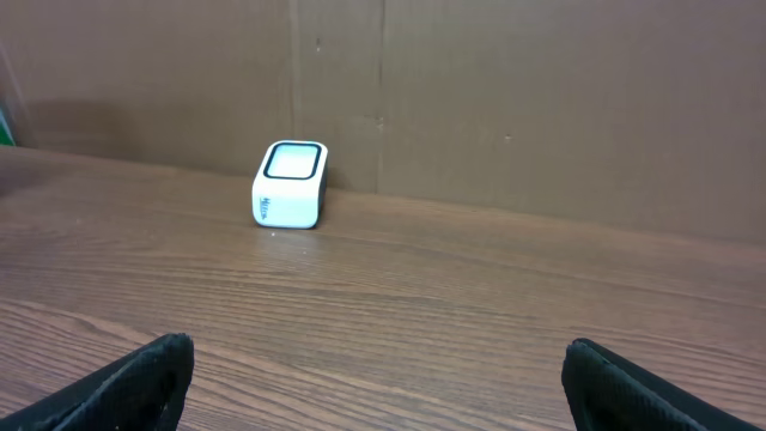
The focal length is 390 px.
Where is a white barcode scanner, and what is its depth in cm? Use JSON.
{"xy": [291, 178], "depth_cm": 52.8}
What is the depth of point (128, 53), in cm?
68.2
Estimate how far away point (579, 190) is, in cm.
57.8
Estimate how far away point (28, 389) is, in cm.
29.1
